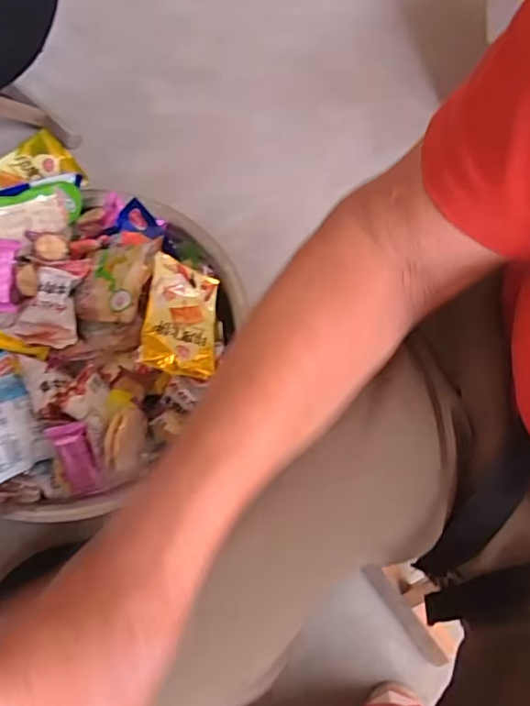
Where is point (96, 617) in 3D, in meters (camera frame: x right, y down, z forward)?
(-0.058, 0.090, 0.184)

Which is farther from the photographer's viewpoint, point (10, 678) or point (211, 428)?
point (211, 428)

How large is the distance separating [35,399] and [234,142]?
0.624 meters

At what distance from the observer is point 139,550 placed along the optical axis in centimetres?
20.2

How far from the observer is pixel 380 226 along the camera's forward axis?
27.9 centimetres

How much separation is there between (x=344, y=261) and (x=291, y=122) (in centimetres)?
79.5

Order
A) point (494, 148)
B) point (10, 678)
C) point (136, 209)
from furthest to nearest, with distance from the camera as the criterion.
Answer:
1. point (136, 209)
2. point (494, 148)
3. point (10, 678)

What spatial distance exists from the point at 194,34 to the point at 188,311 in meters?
0.721

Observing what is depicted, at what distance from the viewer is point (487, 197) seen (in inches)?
9.20

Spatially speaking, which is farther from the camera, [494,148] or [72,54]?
[72,54]

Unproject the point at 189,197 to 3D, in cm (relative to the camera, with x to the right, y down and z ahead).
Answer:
(-13.4, -27.5, 95.2)

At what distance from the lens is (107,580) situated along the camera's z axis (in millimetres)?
192

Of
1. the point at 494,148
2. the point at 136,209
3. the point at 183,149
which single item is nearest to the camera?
the point at 494,148

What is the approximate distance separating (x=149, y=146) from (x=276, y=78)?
0.918ft

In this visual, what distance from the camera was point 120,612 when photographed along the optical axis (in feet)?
0.620

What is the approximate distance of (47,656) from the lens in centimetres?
17.2

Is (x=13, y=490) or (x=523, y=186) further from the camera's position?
(x=13, y=490)

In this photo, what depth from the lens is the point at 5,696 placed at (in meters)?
0.162

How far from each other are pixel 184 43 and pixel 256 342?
1025mm

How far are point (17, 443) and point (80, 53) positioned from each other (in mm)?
808

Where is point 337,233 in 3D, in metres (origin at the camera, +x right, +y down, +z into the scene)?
(0.040, -0.065, 0.294)

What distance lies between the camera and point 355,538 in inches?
12.70

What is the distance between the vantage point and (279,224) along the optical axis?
905 mm
